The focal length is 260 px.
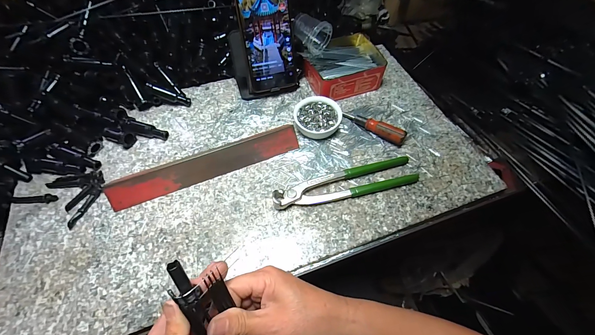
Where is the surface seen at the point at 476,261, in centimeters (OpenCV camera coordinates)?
(49.3, 25.9, 71.8)

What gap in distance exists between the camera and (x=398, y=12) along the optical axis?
601mm

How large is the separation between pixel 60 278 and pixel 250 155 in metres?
0.261

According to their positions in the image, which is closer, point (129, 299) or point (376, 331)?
point (376, 331)

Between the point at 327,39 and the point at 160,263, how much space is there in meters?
0.417

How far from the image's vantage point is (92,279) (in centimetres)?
29.7

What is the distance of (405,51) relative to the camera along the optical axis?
556 mm

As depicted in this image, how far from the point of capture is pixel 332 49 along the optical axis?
46.9 centimetres

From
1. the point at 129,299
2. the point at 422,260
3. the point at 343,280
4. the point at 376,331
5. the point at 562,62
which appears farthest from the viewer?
the point at 343,280

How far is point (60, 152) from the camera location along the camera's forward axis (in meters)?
0.371

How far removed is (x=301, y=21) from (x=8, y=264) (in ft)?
1.678

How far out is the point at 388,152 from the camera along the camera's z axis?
39.4 cm

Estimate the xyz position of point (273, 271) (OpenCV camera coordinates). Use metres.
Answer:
(-0.023, 0.098, 0.244)

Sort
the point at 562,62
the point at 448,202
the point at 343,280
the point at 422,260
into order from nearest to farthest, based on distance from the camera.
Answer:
the point at 448,202
the point at 562,62
the point at 422,260
the point at 343,280

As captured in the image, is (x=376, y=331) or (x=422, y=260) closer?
(x=376, y=331)

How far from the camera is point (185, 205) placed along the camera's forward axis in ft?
1.130

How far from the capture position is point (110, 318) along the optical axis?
276 mm

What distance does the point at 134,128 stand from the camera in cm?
38.9

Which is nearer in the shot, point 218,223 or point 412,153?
point 218,223

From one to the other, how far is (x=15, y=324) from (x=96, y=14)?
42.3 centimetres

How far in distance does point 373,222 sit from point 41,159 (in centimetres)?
47.5

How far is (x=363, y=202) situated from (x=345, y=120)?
14.5 centimetres

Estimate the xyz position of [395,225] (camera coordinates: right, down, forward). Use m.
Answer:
(0.125, 0.073, 0.332)
